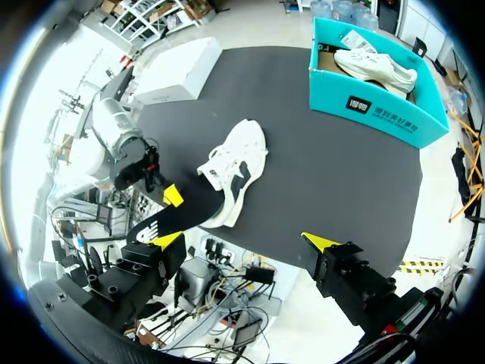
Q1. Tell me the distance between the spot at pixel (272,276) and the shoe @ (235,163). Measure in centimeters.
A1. They're about 93.5 centimeters apart.

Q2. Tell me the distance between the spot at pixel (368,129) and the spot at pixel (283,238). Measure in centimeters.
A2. They're about 37.7 centimeters apart.

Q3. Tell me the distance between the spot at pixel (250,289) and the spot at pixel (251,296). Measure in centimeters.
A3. They're about 9.2 centimeters apart.

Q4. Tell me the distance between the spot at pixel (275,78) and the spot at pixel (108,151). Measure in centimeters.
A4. They're about 53.9 centimeters apart.

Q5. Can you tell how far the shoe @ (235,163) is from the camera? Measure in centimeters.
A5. Estimated at 35.0 centimeters.

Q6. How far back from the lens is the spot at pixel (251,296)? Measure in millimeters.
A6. It's 870 millimeters away.

